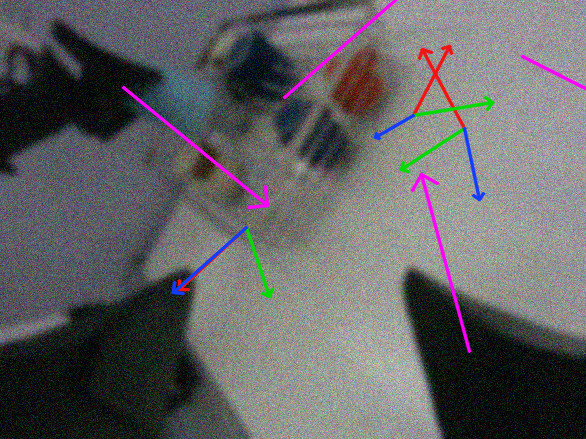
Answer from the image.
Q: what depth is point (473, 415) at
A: roughly 9.0 cm
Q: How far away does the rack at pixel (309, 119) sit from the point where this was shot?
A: roughly 37.7 cm
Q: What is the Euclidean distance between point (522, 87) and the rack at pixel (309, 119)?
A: roughly 21.2 cm
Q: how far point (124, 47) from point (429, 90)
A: roughly 54.8 cm
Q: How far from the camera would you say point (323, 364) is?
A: roughly 38.4 cm
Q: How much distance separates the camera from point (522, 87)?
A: roughly 35.0 cm
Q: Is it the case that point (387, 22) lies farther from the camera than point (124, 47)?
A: no
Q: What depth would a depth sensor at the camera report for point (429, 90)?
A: roughly 42.4 cm
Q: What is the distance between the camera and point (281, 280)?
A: roughly 47.3 cm
